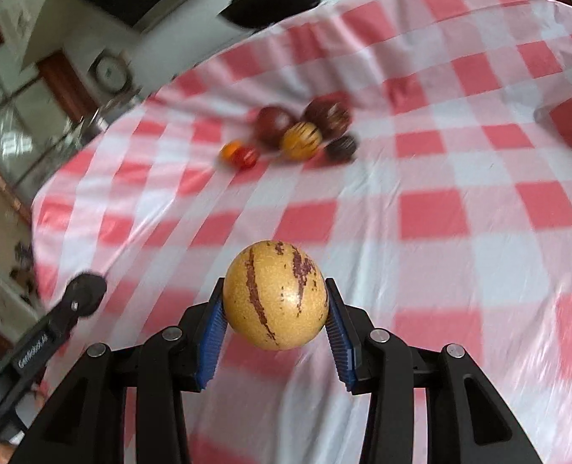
Please report the distance between the lens and the yellow pepino melon at <275, 294>. [metres] Answer in JSON.
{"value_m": 0.090}
Please report the distance between the lens and pixel <225, 269>. [metres] Answer in JSON.
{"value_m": 0.236}
Please report the distance between the lens and pixel <431, 387>. [metres] Answer in JSON.
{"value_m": 0.064}
Please report the distance between the lens and pixel <79, 105>. [metres] Answer in JSON.
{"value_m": 1.122}
Please report the distance between the lens and pixel <289, 283>. [metres] Answer in JSON.
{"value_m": 0.092}
Please report the distance between the lens and pixel <72, 322>. [metres] Answer in JSON.
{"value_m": 0.114}
camera to pixel <291, 6> distance pls
[metres] Answer in JSON.
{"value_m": 0.433}
Measure pixel <308, 302> to the yellow pepino melon at <275, 294>, straight line. [metres] Answer in JSON.
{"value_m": 0.013}
